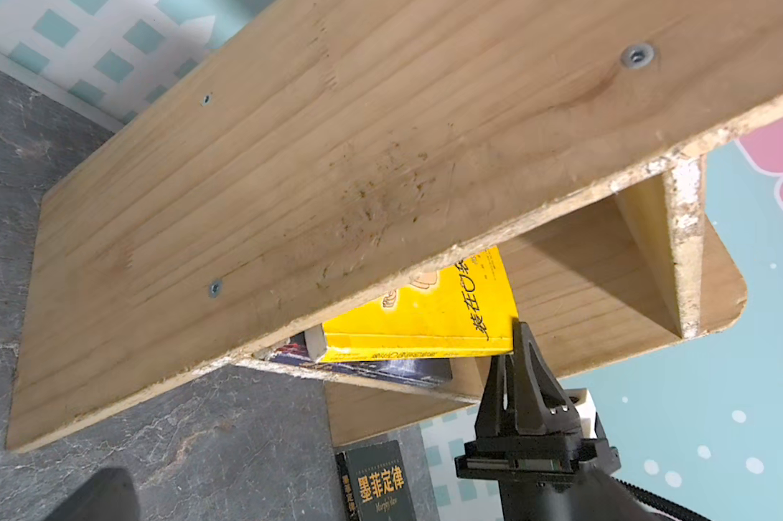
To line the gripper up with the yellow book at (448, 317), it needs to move 7.1 centimetres to the right.
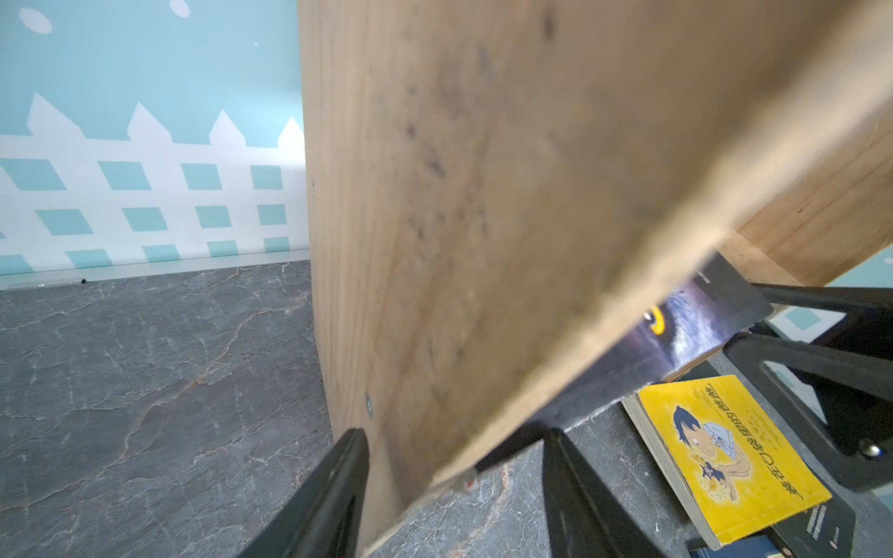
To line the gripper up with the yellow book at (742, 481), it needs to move 32.3 centimetres to the right.
